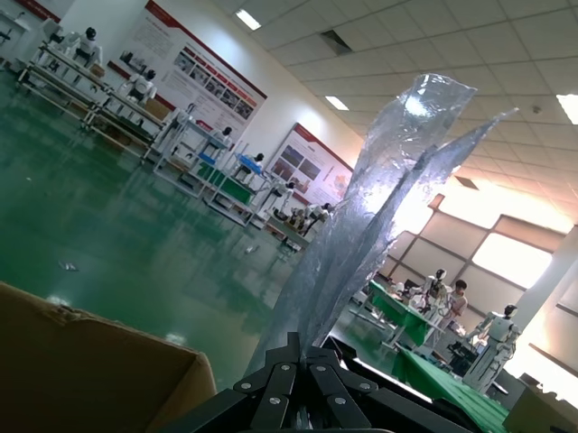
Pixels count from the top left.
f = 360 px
[request] How far away does point column 377, row 318 sit from the point where this was shot?
[reply] Approximately 6.44 metres
[request] Tell me how far it is between point column 281, row 43 and point column 67, row 104.
[reply] Approximately 3.98 metres
[request] closer one? point column 133, row 189 / point column 281, row 43
[reply] Point column 133, row 189
[request] What's the distance from my viewpoint to point column 494, row 248?
[reply] Approximately 7.19 metres
[request] Judge whether point column 541, row 75 lies more than 9 metres away from the camera. (yes/no)
[reply] No
[request] What's the depth of point column 67, row 104 in this frame?
[reply] Approximately 5.94 metres
[request] Point column 101, row 175 to point column 541, row 75, how far?
[reply] Approximately 4.99 metres
